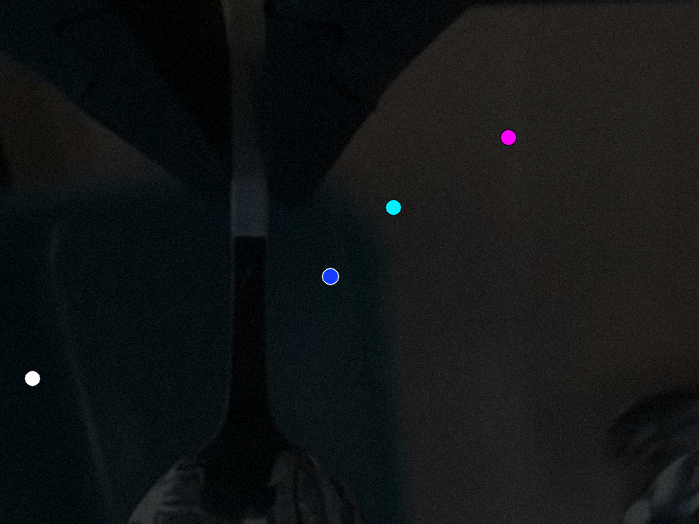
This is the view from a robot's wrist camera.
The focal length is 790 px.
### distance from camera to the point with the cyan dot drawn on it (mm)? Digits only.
278

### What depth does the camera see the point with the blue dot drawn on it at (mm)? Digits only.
282

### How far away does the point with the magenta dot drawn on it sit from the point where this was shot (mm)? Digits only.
271

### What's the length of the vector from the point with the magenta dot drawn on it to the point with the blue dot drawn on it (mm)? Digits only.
77

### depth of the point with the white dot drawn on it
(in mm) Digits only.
280

